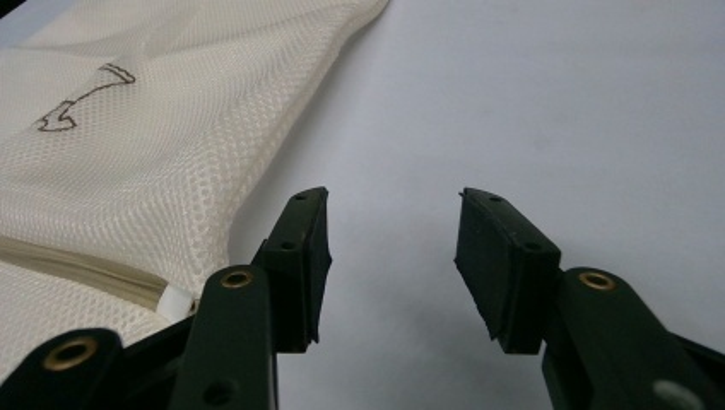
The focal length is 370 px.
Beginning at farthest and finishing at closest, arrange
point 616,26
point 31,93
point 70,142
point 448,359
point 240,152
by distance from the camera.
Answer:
1. point 31,93
2. point 70,142
3. point 616,26
4. point 240,152
5. point 448,359

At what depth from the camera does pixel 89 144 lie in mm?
227

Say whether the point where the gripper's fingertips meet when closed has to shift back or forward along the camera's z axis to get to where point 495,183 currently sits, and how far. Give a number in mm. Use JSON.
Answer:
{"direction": "forward", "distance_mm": 44}

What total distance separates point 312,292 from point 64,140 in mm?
240

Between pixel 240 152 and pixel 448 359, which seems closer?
pixel 448 359

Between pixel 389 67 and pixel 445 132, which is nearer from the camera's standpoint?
pixel 445 132

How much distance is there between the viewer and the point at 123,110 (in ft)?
0.81

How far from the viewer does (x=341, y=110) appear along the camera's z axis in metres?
0.20

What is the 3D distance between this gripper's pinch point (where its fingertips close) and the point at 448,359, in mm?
49

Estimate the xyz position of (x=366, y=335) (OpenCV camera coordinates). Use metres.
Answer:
(0.002, 0.047, 0.132)

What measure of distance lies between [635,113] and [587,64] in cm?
3.9

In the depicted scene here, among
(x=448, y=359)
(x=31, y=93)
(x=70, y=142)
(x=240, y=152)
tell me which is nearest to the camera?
(x=448, y=359)

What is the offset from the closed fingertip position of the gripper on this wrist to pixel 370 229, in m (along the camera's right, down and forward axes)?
(-0.005, 0.004, 0.044)

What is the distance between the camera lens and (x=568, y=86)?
0.587ft

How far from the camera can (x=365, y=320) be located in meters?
0.14

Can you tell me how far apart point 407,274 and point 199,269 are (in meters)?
0.08

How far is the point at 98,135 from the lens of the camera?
232 mm

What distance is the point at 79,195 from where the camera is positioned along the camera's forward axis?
193mm

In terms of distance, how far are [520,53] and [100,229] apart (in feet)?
0.73

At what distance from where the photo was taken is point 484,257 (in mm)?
87

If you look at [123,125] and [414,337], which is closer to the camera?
[414,337]

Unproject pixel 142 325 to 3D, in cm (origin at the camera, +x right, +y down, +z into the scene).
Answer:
(-8.8, 4.9, 14.9)

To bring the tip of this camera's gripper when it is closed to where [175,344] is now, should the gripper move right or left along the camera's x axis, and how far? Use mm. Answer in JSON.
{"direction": "left", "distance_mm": 42}

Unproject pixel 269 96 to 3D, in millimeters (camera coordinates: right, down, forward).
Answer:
(-45, -53, 182)

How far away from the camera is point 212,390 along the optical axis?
0.05 metres

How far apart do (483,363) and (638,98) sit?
139mm

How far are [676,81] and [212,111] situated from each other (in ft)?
0.78
